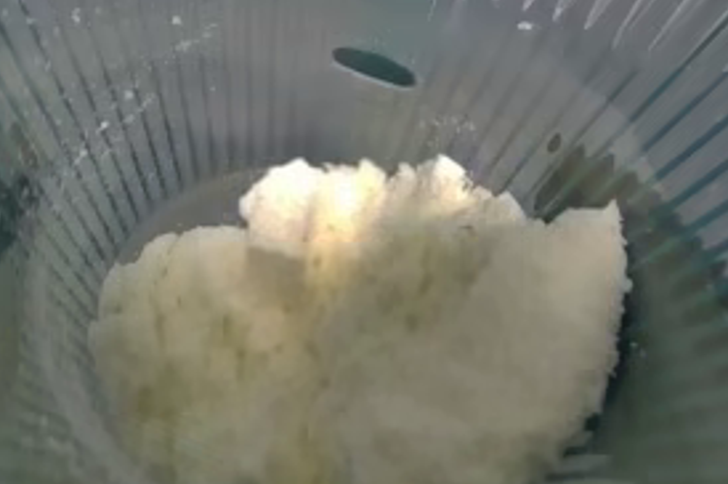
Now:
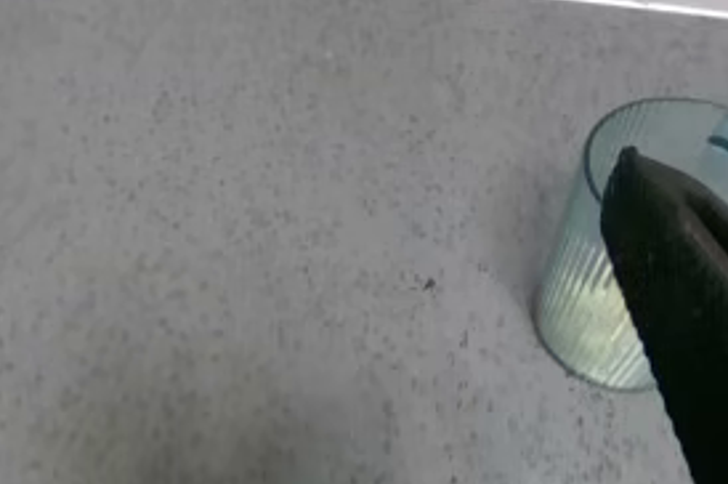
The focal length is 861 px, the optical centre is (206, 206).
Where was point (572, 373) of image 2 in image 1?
out of view
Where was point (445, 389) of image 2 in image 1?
out of view
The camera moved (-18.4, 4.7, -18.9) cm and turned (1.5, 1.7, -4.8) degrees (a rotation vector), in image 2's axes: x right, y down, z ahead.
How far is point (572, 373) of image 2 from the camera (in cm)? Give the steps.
Same point in image 1: out of view, so can't triangulate
Depth ≈ 38.8 cm
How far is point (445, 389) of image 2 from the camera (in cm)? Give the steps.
Same point in image 1: out of view, so can't triangulate
Depth ≈ 38.6 cm
